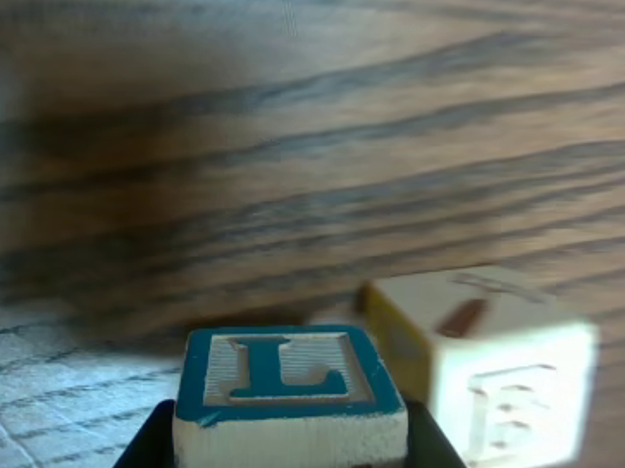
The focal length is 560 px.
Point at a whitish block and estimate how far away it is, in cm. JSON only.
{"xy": [290, 415], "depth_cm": 7.3}
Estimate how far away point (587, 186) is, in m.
0.12
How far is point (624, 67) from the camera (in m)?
0.12
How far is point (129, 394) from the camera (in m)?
0.11
